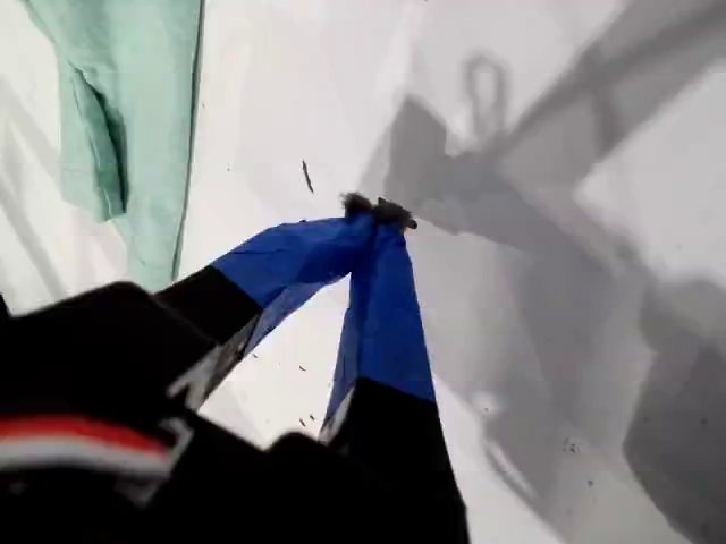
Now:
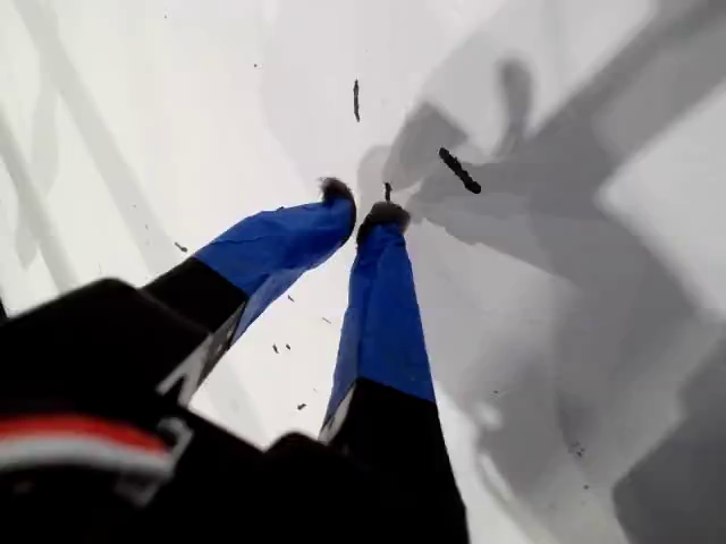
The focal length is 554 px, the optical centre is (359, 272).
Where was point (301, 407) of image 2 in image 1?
hidden
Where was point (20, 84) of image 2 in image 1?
[71, 251]
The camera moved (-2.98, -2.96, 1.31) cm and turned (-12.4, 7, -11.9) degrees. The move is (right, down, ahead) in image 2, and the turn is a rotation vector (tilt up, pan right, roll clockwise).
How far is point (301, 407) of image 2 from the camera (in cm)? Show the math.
Same point in image 1: hidden, so can't triangulate
Depth ≈ 23.9 cm
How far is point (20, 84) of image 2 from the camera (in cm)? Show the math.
Same point in image 1: (71, 251)
Lens distortion: small
Corrected for the turn = (71, 251) rotated by (12.4, -7, 11.9) degrees = (-12, 47)
Shift in y = 47 - 84 = -37 px
Pixels from centre = 47 - 272 = -225 px
Depth = (focal length × move down - pixels from centre × move ahead) / shift = (554 × (-2.96) - (-225) × 1.31) / (-37) = (-1639.84 - (-294.75)) / (-37) = -1345.09 / (-37) = 36.4 cm
